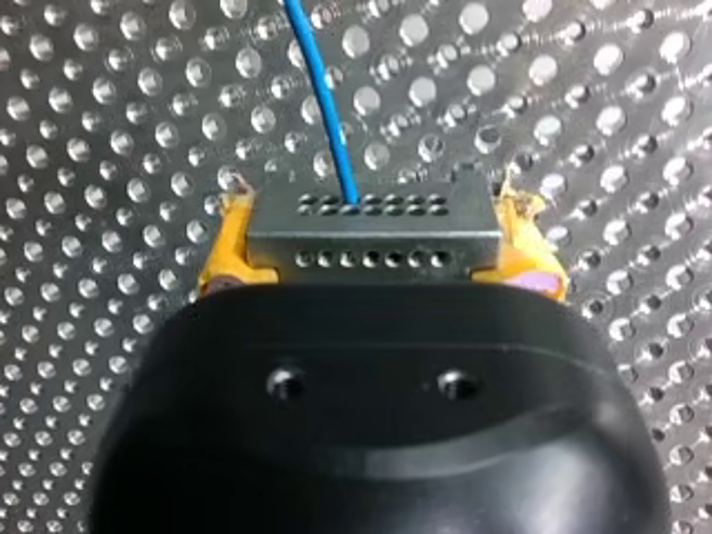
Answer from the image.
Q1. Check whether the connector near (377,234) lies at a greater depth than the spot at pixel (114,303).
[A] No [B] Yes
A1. A

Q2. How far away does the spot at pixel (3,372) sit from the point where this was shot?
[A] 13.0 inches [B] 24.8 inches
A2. A

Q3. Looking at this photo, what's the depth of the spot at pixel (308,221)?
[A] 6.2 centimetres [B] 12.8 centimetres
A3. B

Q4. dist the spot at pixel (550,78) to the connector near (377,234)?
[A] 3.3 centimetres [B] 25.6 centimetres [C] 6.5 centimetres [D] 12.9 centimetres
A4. D

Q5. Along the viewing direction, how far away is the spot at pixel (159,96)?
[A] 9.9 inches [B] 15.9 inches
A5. A

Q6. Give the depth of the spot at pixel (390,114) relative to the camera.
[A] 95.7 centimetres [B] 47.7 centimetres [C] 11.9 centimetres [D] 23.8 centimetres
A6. D

